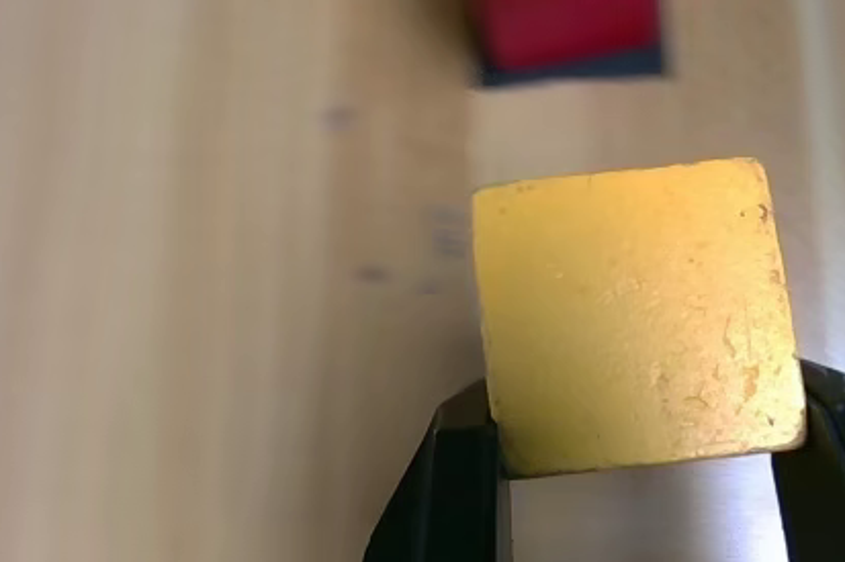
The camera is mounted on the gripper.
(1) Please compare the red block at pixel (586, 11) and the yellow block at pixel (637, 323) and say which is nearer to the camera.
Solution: That's the yellow block.
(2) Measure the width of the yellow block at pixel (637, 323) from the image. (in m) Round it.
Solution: Something like 0.04 m.
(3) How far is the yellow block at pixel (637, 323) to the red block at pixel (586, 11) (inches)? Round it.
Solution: 4 in or so.
